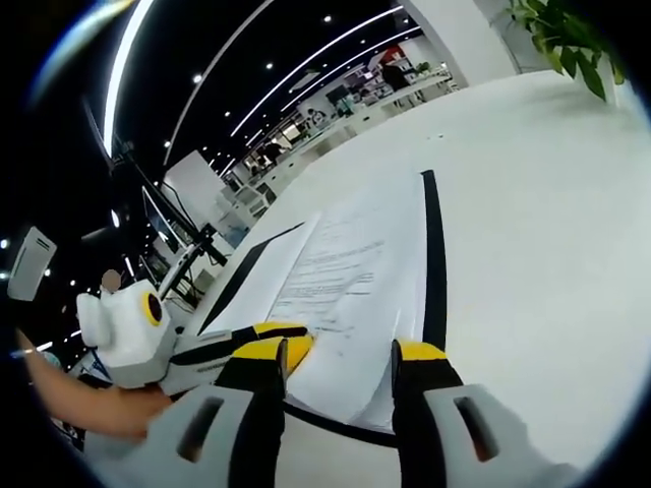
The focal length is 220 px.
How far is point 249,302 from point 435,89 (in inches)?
203.04

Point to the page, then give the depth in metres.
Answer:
(356, 296), 0.182 metres

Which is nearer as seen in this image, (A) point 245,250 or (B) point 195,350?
(B) point 195,350

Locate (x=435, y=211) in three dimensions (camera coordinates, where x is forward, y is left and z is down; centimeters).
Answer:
(20.8, -10.8, -4.0)

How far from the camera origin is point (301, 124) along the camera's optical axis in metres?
5.084

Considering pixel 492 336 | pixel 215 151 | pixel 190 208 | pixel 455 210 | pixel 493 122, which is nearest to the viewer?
pixel 492 336

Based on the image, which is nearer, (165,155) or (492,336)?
(492,336)

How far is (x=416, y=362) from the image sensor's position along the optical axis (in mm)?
83

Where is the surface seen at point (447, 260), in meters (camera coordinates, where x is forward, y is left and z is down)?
(0.159, -0.092, 0.009)

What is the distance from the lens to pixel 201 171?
391.9 cm

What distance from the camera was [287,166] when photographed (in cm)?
269.6

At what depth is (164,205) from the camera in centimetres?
49.8

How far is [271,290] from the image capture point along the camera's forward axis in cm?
29.8

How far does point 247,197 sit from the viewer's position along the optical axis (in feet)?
10.462

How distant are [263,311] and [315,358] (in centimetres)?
13.4

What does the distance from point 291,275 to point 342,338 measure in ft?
0.496

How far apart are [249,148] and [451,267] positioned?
609.8 centimetres

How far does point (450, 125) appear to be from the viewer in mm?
368
